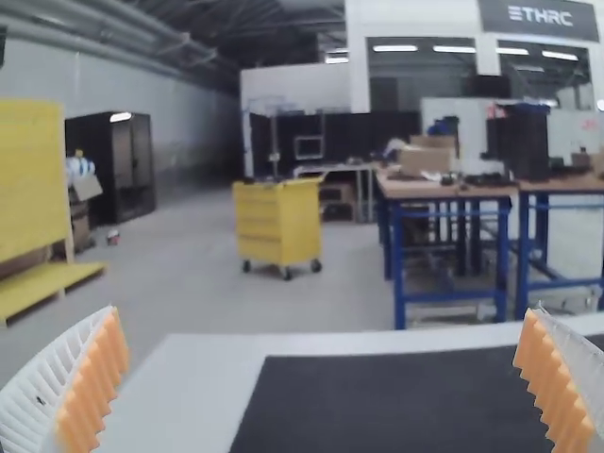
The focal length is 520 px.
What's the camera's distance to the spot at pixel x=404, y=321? 337.1 cm.
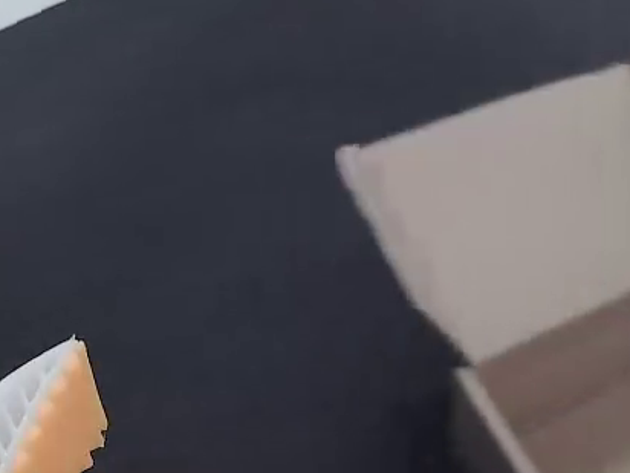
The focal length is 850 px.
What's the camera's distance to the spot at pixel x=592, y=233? 40.6 cm.
